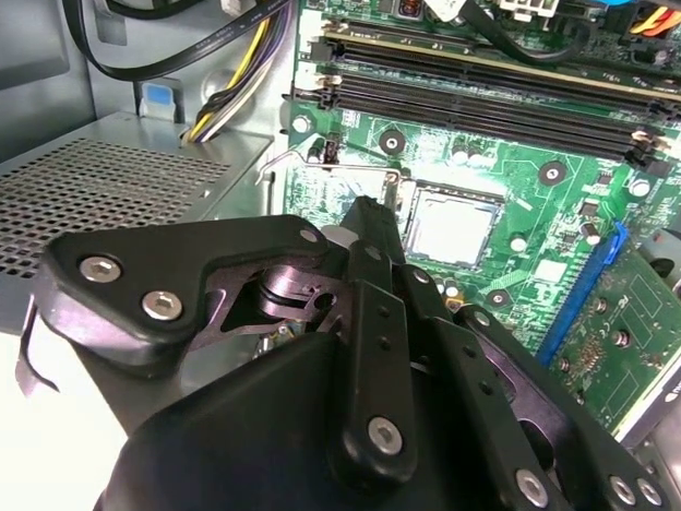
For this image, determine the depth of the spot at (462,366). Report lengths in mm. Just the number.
88
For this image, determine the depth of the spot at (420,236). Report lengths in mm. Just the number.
222
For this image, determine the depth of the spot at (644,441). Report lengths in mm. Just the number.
274
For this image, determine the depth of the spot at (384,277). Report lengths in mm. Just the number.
114
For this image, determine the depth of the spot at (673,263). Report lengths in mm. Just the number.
170
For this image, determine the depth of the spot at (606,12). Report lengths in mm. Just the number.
161
